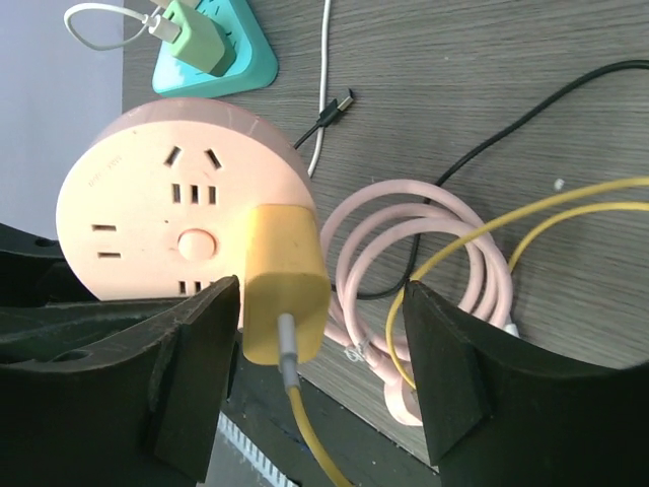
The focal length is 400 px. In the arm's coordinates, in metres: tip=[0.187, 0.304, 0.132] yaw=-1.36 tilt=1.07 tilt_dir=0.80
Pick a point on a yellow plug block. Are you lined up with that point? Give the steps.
Yellow plug block: at (287, 279)
Spot straight below the gripper: (318, 290)
Error right in the picture: about 0.014 m (measured in the arm's xy plane; from this camera angle, the point appears left of the landing spot)
Error up in the picture: about 0.008 m
Picture right, in the arm's axes = (cos(yaw), sin(yaw)) = (cos(-1.36), sin(-1.36)) = (0.209, -0.978)
Picture up, in the arm's axes = (-sin(yaw), cos(yaw)) = (0.978, 0.209)
Move = error right * picture right + error up * picture up = 0.014 * (0.209, -0.978) + 0.008 * (0.978, 0.209) = (0.011, -0.012) m
Goal = tip + move = (0.187, 0.304) + (0.011, -0.012) = (0.198, 0.292) m
Length of the move = sqrt(0.011^2 + (-0.012)^2) = 0.016 m
Lined up (within 0.02 m)? 0.016 < 0.02, so yes
